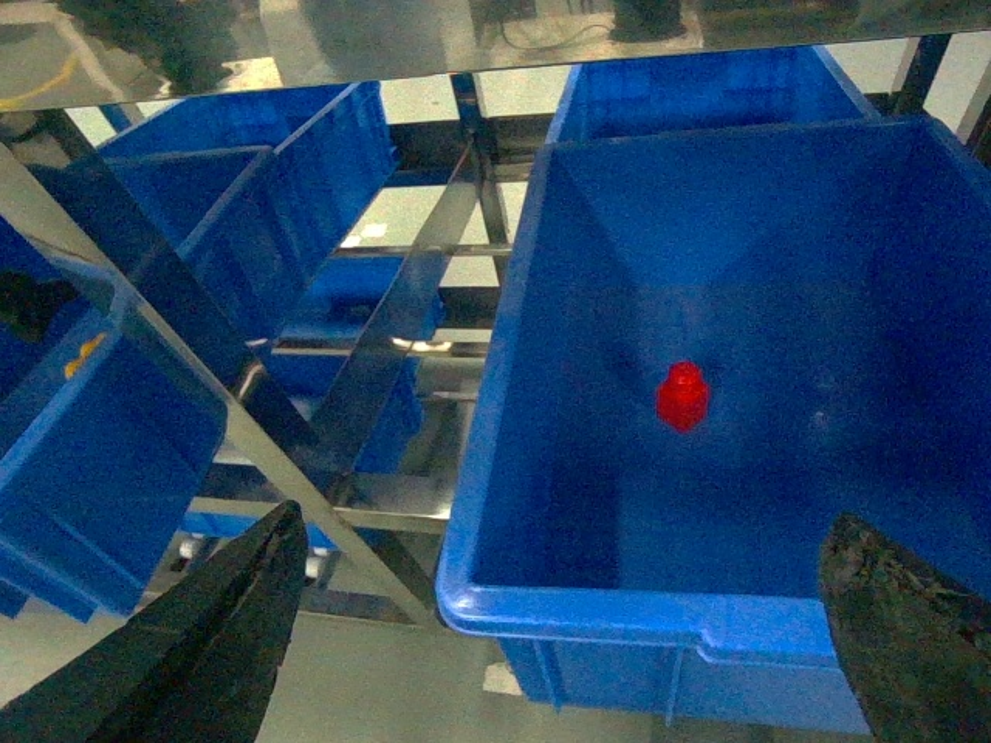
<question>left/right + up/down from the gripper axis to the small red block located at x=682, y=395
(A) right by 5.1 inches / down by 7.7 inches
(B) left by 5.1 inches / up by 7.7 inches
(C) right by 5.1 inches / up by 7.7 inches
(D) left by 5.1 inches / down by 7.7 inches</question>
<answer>(A)</answer>
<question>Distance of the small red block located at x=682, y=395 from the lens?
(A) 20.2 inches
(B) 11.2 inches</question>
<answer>(A)</answer>
